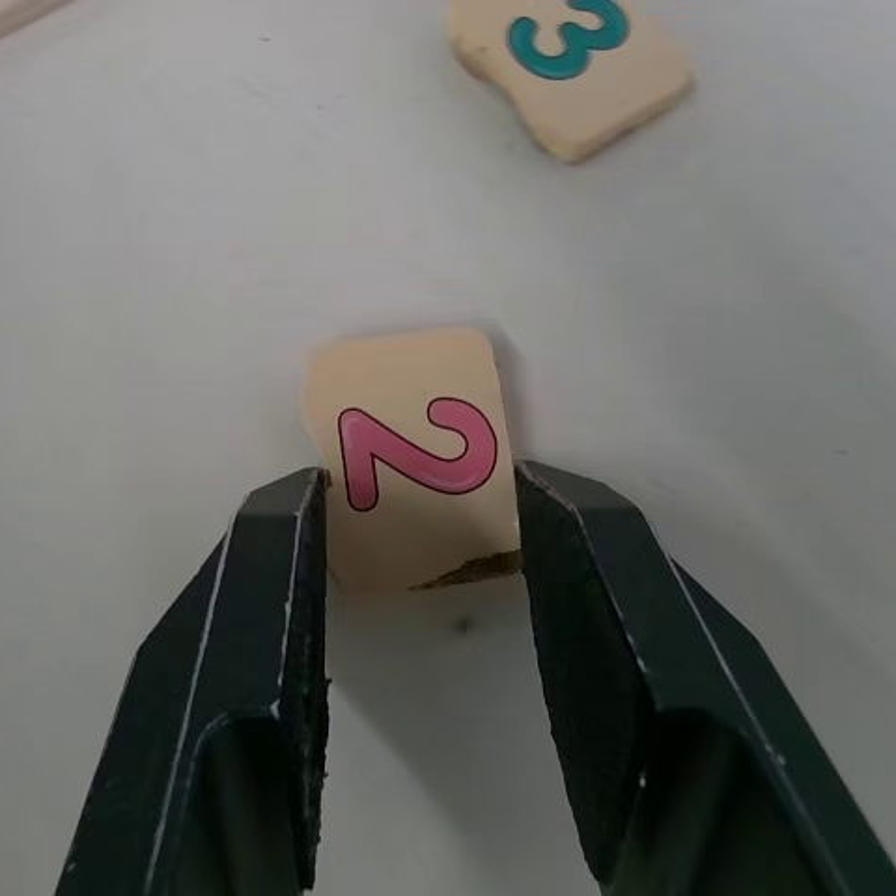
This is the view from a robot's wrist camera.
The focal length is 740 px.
I'm wondering whether the pale puzzle board at (404, 409) is less wide than 0.05 m.
1: No 2: Yes
Answer: 2
Can you estimate how long the pale puzzle board at (404, 409) is?
1: 0.036 m 2: 0.018 m
Answer: 1
